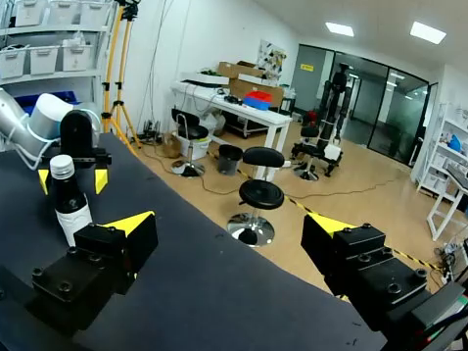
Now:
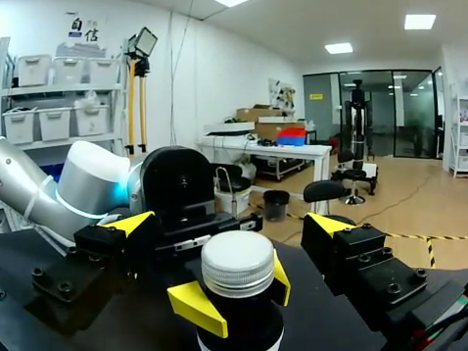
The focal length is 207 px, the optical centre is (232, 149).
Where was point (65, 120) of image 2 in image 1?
[52, 56]
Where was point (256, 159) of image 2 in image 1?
[226, 112]
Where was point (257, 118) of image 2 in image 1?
[236, 74]
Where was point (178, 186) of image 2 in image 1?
[72, 133]
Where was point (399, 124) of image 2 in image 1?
[381, 119]
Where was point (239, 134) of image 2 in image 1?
[210, 87]
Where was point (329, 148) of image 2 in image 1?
[292, 120]
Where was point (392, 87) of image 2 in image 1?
[385, 82]
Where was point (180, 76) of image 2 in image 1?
[169, 23]
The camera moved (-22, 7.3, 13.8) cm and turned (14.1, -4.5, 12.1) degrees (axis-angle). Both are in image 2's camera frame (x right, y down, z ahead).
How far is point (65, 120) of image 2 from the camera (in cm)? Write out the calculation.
In image 1: (52, 56)
Lens distortion: too large to triangulate
Depth by eye ≈ 114.5 cm
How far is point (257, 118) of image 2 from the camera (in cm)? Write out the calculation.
In image 1: (236, 74)
Lens distortion: small
Without the rotation = (236, 74) rotated by (-14.1, 4.5, -12.1) degrees = (242, 127)
Disparity in x = 242 - 257 = -15 px
Pixels from centre = 242 - 232 = 10 px
Depth = (focal length × move right - pixels from centre × move ahead) / disparity = (207 × (-22) - 10 × 13.8) / (-15) = (-4554 - 138) / (-15) = -4692 / (-15) = 312.8 cm
